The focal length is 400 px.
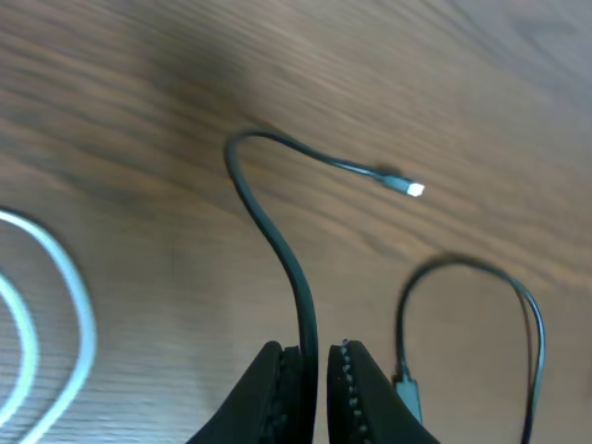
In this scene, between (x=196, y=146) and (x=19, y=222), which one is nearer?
(x=19, y=222)

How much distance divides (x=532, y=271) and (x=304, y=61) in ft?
0.831

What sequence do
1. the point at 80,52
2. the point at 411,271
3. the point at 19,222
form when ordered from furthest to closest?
the point at 411,271 > the point at 80,52 > the point at 19,222

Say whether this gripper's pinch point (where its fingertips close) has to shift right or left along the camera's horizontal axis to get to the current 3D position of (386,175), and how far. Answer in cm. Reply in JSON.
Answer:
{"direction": "right", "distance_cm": 6.0}

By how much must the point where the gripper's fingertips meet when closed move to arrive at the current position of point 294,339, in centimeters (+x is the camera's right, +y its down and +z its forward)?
(-0.5, 3.5, 14.0)

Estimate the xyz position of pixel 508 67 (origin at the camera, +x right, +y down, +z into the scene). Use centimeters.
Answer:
(19.5, -14.2, 35.6)

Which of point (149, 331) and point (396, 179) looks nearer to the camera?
point (149, 331)

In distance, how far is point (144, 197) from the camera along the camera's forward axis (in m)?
0.213

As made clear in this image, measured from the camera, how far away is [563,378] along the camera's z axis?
32.6 centimetres

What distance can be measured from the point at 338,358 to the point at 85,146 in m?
0.179

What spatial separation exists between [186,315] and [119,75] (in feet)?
0.434

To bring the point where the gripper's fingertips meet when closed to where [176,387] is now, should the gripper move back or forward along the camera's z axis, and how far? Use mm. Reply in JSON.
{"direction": "forward", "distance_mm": 111}

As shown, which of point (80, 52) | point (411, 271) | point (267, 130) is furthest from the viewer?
point (411, 271)

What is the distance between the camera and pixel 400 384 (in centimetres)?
25.9

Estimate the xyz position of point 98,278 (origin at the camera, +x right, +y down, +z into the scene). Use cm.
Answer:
(-9.6, 2.7, 19.9)

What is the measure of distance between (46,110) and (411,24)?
262 millimetres

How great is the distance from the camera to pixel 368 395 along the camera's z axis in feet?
0.221

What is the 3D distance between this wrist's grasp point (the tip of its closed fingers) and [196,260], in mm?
137

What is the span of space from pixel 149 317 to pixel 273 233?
8.0 centimetres

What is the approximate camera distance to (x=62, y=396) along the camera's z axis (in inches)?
7.33

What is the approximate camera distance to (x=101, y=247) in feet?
0.663

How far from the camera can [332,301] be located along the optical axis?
24.9cm

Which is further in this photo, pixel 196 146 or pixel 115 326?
pixel 196 146

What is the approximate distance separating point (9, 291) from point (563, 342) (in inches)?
15.53

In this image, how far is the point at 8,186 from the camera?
19.0cm

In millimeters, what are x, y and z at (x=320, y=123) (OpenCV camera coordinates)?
(16, -64, 264)

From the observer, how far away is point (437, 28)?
0.324 m
